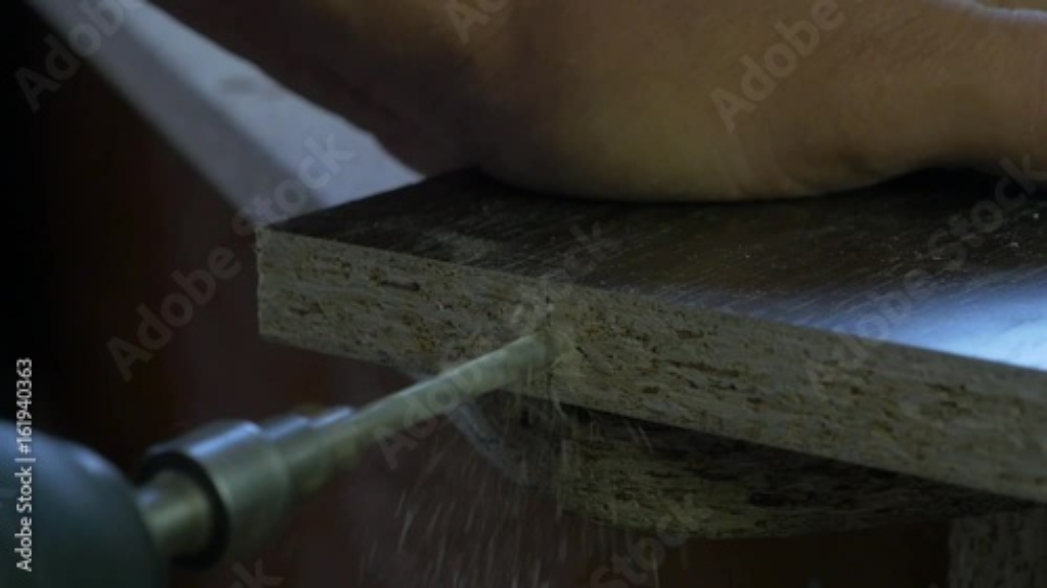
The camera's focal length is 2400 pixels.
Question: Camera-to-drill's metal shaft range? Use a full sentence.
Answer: In this image, the depth of the drill's metal shaft is roughly 13.1 in.

